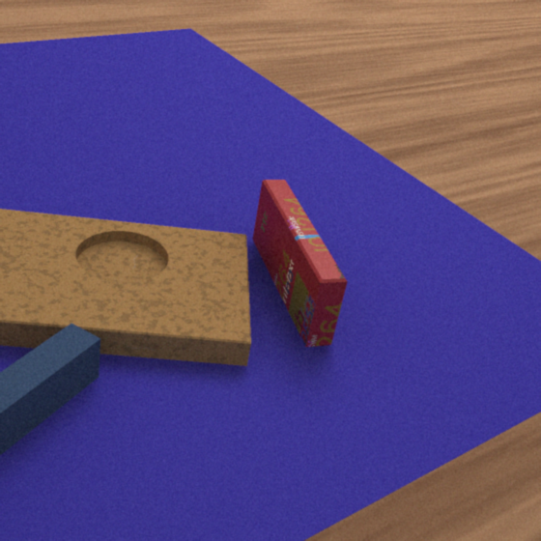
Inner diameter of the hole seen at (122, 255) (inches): 1.2 inches
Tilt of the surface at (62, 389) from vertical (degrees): 0 degrees
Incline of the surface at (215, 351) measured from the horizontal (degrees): 90 degrees
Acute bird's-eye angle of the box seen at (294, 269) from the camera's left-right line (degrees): 73 degrees
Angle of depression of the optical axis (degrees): 34 degrees
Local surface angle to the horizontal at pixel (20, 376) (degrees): 0 degrees
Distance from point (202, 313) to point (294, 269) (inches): 1.4 inches
